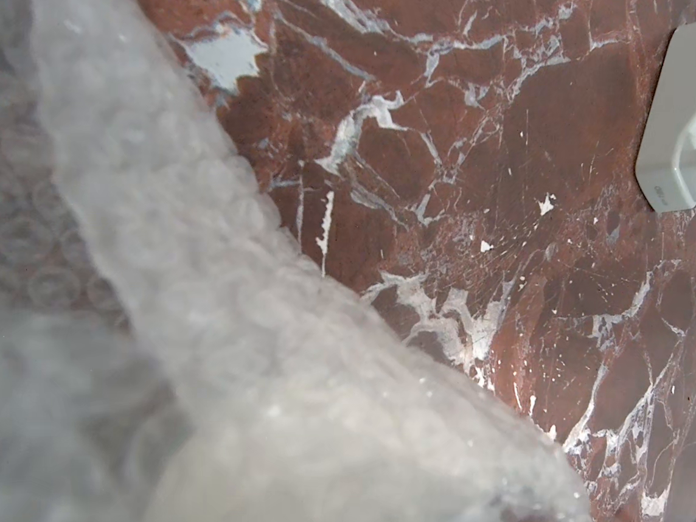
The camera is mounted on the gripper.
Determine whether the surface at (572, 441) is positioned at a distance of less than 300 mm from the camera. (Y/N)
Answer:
Y
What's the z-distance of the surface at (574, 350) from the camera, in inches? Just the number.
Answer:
9
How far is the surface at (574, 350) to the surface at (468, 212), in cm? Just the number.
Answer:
12
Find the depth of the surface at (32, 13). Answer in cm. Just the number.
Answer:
10
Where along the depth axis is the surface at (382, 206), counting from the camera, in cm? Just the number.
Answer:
15
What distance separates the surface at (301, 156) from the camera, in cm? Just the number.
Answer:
14
